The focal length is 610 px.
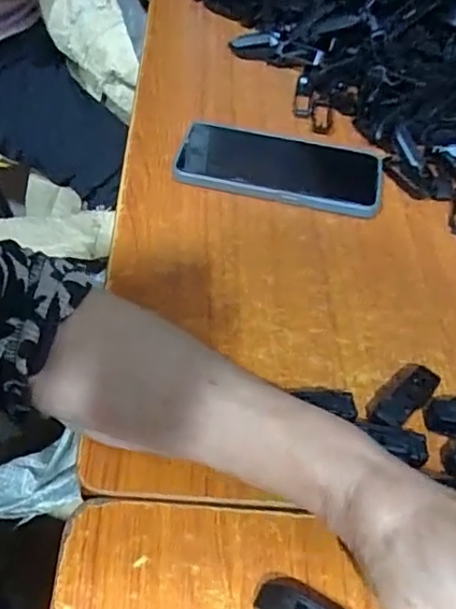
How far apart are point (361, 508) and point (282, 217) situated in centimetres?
26.1

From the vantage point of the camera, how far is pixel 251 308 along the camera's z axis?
0.417 meters

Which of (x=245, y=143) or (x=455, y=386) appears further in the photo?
(x=245, y=143)

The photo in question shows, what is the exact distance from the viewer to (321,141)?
21.28 inches

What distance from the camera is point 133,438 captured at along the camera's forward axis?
311mm

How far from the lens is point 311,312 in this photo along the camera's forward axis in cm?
41.9

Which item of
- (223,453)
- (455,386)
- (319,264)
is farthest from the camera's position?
(319,264)

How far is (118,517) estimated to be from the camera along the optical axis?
12.30 inches

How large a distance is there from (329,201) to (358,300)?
97mm

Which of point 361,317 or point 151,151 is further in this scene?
point 151,151

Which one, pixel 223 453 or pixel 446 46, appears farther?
pixel 446 46

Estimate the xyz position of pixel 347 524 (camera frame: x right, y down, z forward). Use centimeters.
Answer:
(5.1, 9.6, 27.4)

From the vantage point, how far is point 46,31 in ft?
2.576

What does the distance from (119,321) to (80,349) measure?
0.025 meters

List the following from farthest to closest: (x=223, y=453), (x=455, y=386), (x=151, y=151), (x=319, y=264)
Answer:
(x=151, y=151), (x=319, y=264), (x=455, y=386), (x=223, y=453)

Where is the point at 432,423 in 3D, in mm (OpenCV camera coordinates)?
(119, 70, 374)

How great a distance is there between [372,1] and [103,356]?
474 millimetres

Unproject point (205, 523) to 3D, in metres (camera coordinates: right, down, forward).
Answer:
(-0.012, 0.112, 0.316)

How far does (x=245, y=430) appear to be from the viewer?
29.0cm

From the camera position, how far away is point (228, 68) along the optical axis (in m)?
0.628

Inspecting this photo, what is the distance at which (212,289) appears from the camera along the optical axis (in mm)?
420

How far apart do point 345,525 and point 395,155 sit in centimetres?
35.3

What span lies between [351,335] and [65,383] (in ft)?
0.644
